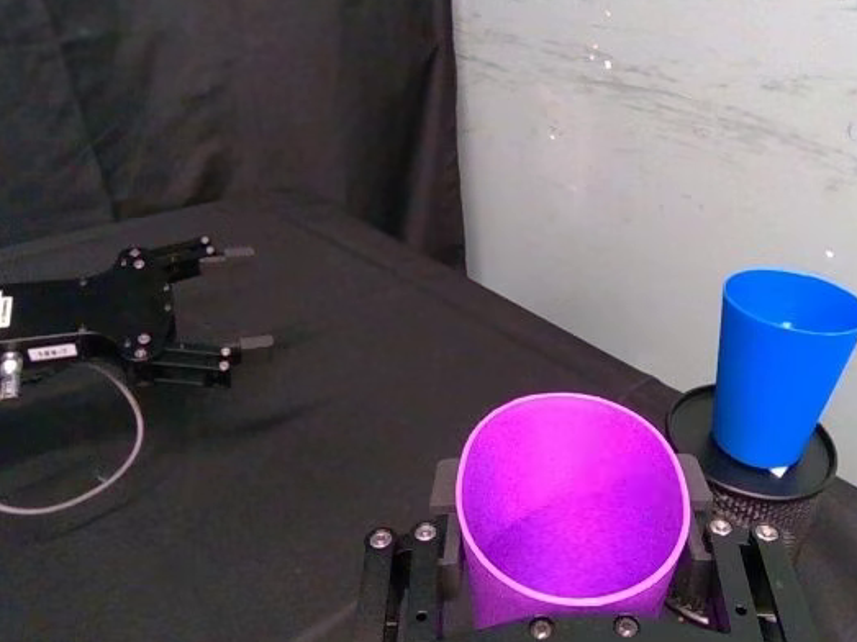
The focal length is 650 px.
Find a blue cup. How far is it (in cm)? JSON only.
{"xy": [800, 356], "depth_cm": 26.9}
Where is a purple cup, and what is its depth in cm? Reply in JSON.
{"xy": [571, 483], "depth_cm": 16.9}
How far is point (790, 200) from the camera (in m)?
0.679
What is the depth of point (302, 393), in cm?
48.9
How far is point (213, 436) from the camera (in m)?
0.442
